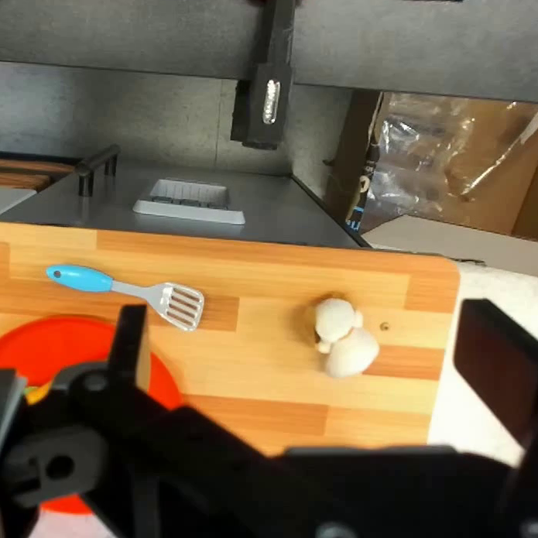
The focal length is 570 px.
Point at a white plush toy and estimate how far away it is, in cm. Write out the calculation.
Position in the image: (348, 343)
Edges: (316, 346), (363, 328)
Size in the image = √((363 − 316)² + (346 − 328)²) = 50 px
Actual size ≈ 3.9 cm
Depth = focal length × actual size ÷ size in the image = 570 × 3.9 ÷ 50 = 44.5 cm
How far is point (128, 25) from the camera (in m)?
0.285
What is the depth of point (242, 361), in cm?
47.6
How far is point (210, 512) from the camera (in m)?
0.080
